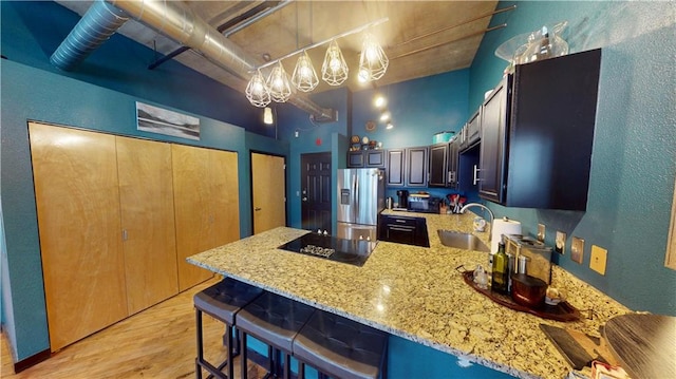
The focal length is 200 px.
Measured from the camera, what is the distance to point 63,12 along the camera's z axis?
2.21 meters

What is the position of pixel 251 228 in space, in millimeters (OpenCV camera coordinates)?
(-1656, 752, 3848)

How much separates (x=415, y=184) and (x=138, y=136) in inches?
152

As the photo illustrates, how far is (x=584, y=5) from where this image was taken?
3.29 ft

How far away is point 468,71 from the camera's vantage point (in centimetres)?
343

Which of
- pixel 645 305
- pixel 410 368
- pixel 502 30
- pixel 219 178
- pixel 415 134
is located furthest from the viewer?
pixel 415 134

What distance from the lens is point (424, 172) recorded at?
3.50 metres

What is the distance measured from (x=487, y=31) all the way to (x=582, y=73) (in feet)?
6.42

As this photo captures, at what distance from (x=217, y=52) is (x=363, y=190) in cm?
265

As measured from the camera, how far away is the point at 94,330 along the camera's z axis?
1938 millimetres

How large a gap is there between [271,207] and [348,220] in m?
1.73

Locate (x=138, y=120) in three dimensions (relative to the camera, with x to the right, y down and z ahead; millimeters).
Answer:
(-2177, -751, 2188)

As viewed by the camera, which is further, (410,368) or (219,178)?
(219,178)

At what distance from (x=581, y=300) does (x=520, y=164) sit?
0.65 meters

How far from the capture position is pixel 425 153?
136 inches

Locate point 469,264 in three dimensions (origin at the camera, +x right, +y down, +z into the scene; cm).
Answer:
(88, 50, 134)

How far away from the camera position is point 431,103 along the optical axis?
3705 millimetres

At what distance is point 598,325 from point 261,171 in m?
4.21

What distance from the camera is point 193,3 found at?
2086mm

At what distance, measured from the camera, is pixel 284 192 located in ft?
15.1

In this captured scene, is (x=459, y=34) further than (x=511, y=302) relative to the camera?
Yes

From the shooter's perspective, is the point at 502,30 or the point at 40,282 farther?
the point at 502,30

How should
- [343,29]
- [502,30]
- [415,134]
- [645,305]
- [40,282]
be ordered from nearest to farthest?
[645,305] < [40,282] < [502,30] < [343,29] < [415,134]
